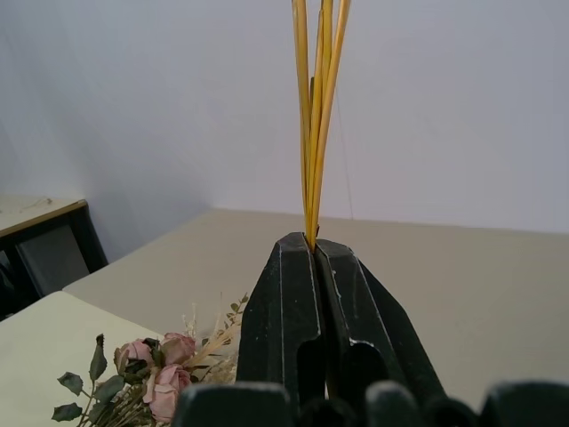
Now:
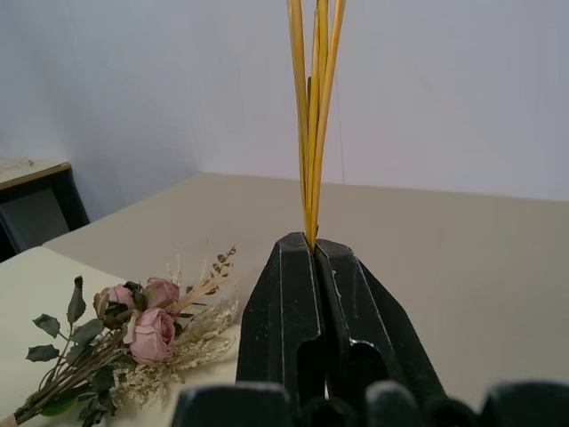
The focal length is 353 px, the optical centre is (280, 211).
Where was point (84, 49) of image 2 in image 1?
[100, 96]
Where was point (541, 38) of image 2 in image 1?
[535, 81]
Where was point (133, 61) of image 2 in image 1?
[146, 106]
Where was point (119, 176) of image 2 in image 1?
[134, 213]
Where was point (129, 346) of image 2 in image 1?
[148, 405]
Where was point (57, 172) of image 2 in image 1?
[74, 209]
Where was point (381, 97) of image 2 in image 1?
[385, 136]
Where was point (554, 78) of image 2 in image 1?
[551, 117]
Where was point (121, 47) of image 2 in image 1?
[134, 94]
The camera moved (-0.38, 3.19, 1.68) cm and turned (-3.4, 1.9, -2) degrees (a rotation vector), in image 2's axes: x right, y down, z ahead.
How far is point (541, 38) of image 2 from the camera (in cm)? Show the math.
Match in image 1: (535, 81)
Lens distortion: small
Corrected for the turn = (535, 81) rotated by (3.4, -1.9, 2) degrees = (528, 69)
Disparity in y = 69 - 38 = 31 px
Pixels from centre = 69 - 211 = -142 px
Depth = (focal length · move down - pixels from centre · move ahead) / disparity = (353 · 3.19 - (-142) · 1.68) / 31 = (1126.07 - (-238.56)) / 31 = 1364.63 / 31 = 44.0 cm
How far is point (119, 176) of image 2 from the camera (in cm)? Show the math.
Match in image 1: (134, 213)
Lens distortion: small
Corrected for the turn = (134, 213) rotated by (3.4, -1.9, 2) degrees = (120, 187)
Disparity in y = 187 - 176 = 11 px
Pixels from centre = 187 - 211 = -24 px
Depth = (focal length · move down - pixels from centre · move ahead) / disparity = (353 · 3.19 - (-24) · 1.68) / 11 = (1126.07 - (-40.32)) / 11 = 1166.39 / 11 = 106.0 cm
